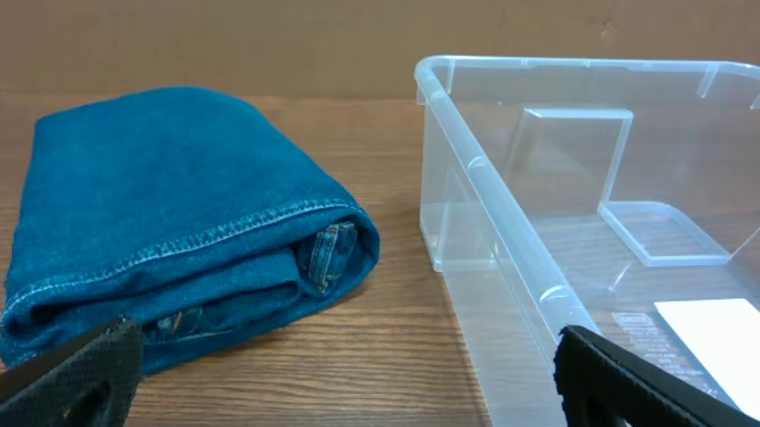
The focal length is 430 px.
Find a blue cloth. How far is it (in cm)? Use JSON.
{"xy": [191, 232], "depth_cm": 24.3}
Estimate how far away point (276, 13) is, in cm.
54.1
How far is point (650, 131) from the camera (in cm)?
36.0
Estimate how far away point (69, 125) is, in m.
0.382
